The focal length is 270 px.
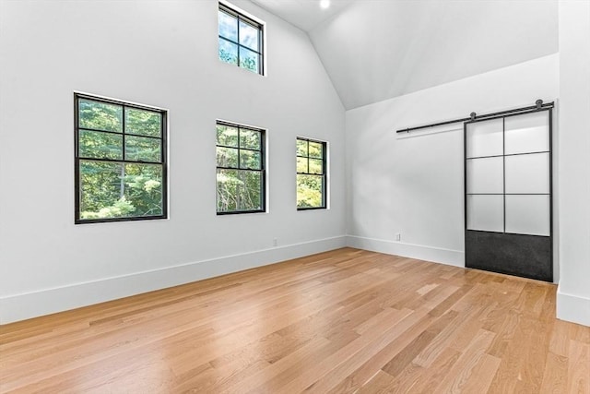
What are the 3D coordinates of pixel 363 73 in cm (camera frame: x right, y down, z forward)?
(127, -228, 507)

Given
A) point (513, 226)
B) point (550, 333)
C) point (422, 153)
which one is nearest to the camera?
point (550, 333)

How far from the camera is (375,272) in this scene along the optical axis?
155 inches

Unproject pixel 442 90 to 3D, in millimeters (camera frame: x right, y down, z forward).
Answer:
(2407, -1735, 4492)

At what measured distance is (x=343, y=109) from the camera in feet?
19.4

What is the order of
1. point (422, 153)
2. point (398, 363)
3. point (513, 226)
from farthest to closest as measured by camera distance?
point (422, 153) > point (513, 226) > point (398, 363)

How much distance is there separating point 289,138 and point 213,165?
1548 mm

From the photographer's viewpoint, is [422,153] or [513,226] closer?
[513,226]

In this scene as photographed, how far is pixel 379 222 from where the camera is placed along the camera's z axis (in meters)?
5.33

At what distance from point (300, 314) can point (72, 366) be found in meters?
1.72

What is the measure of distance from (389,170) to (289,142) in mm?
1986

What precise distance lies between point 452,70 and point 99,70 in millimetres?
4748

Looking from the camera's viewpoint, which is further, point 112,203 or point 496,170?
point 496,170

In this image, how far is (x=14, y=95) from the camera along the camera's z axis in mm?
2492

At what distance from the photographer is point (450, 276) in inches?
148

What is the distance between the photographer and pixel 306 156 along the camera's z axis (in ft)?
17.4

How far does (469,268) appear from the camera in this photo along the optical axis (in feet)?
13.5

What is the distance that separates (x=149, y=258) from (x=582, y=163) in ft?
14.6

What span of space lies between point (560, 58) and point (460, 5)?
1.69m

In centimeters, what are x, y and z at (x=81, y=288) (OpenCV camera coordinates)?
(-218, 93, 281)

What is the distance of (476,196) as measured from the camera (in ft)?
13.6

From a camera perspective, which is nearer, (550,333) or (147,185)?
(550,333)

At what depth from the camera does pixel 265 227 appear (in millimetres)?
4438
